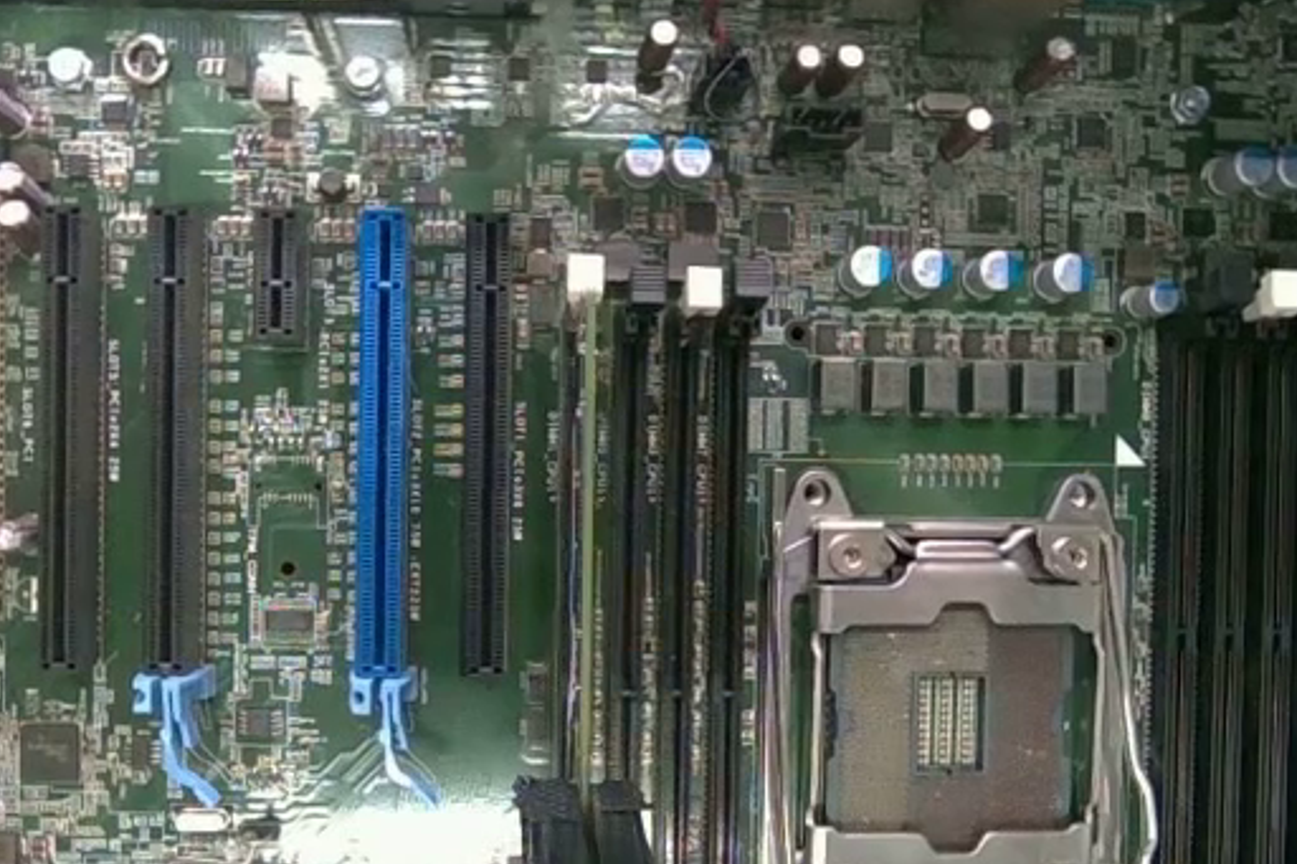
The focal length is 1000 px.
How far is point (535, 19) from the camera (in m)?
0.201
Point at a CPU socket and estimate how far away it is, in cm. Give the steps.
Location: (951, 728)
Endpoints: (761, 713), (1135, 720)
Size in the image = sqrt((1135 - 761)^2 + (720 - 713)^2) = 374 px
True size ≈ 7.7 cm
Depth = focal length * true size / size in the image = 1000 * 7.7 / 374 = 20.6 cm
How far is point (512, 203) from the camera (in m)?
0.202
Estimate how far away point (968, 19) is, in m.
0.193
